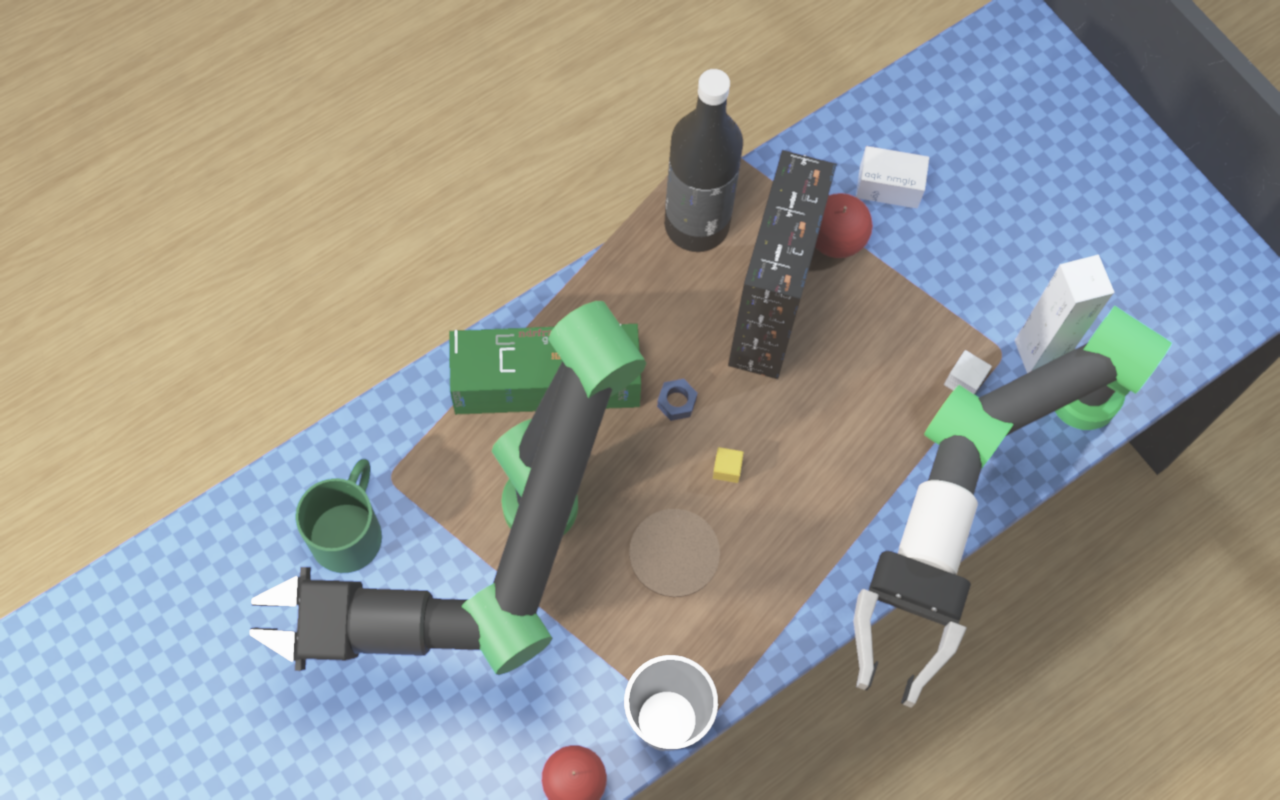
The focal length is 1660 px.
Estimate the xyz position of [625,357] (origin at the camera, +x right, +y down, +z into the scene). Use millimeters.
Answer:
(-13, -37, 1439)

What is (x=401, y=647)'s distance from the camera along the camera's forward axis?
1.497 meters

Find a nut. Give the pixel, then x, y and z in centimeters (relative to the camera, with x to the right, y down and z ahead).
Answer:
(681, 389), at (4.5, -1.1, 181.6)

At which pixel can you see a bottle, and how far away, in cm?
(703, 169), 171.3 cm

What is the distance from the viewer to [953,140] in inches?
76.87

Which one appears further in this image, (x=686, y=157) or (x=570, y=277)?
(x=570, y=277)

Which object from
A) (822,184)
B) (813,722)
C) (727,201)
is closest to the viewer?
(822,184)

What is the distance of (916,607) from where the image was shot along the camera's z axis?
1.509 metres

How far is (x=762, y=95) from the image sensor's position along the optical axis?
2.670 m

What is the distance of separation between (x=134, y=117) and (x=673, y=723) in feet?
4.837

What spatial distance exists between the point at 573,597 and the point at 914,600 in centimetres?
40.1

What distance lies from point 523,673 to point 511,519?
0.160m

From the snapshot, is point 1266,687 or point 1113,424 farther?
point 1266,687

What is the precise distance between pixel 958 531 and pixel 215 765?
2.554 ft

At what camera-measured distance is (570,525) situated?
1.757 m

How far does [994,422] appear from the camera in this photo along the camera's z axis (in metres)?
1.557

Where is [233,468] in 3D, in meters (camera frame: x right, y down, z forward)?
(-0.595, 0.100, 2.426)

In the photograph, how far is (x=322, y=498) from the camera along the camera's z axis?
1731mm

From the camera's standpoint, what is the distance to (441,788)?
1673 mm
